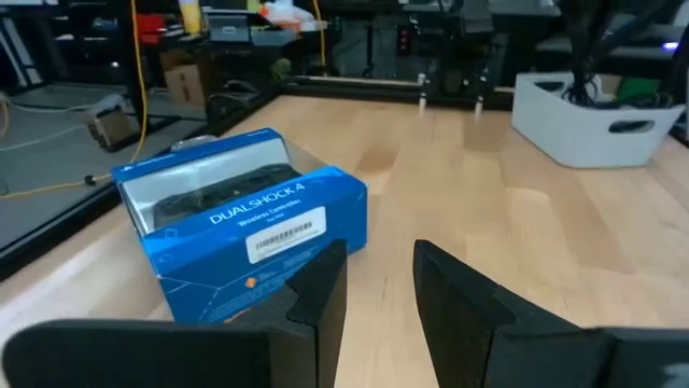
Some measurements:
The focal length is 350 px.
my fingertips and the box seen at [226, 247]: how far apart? 15.6 centimeters
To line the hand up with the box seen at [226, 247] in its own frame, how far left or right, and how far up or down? 9.2 centimeters left, then 5.6 centimeters down
